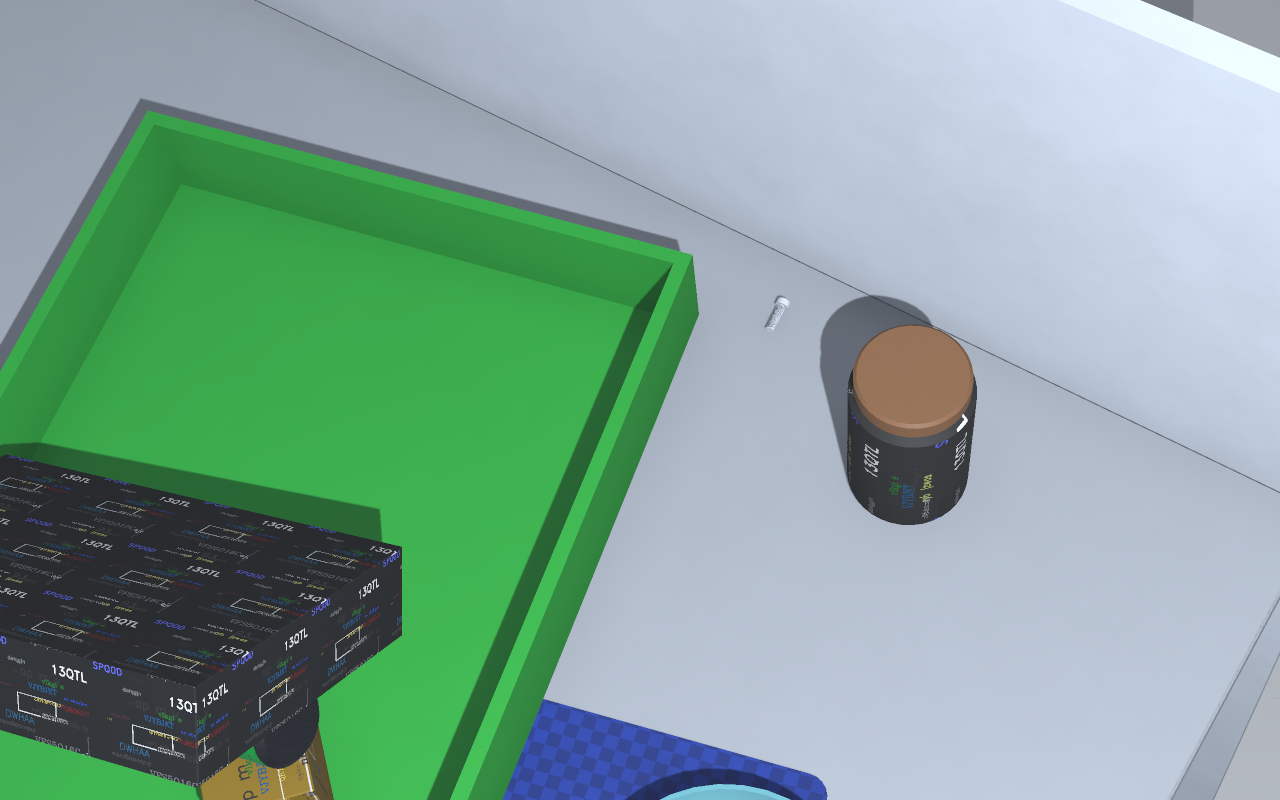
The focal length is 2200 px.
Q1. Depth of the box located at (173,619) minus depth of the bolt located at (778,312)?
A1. -0.31 meters

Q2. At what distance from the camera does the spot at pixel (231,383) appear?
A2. 1.49 meters

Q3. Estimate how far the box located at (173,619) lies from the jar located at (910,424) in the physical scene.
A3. 0.44 meters

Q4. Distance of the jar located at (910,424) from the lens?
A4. 1.29 meters

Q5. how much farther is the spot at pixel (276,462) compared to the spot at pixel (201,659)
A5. 0.33 meters

